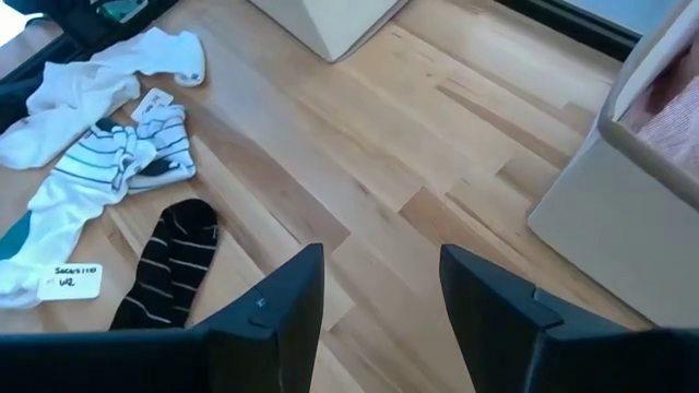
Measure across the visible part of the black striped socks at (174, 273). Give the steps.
Actual span: about 6.8 cm
Opposite edges: (140, 258), (201, 285)
Apparent span = sqrt((201 - 140)^2 + (285 - 258)^2) = 67 px
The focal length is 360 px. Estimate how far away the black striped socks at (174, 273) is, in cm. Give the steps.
Depth = focal length * actual span / apparent span = 360 * 6.8 / 67 = 36.5 cm
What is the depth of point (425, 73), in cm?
40.1
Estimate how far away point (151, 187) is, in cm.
39.6
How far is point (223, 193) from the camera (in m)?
0.389
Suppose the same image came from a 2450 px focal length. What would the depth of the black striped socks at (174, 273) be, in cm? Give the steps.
Depth = focal length * actual span / apparent span = 2450 * 6.8 / 67 = 248.7 cm
